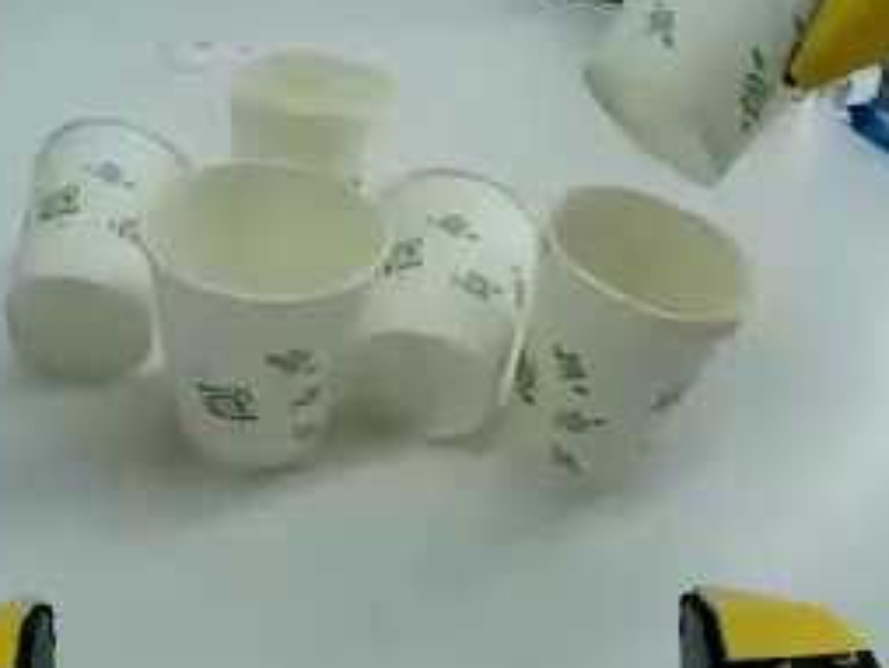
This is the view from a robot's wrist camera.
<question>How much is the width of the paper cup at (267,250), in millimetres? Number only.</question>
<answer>57</answer>
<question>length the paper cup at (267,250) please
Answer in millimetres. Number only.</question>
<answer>94</answer>
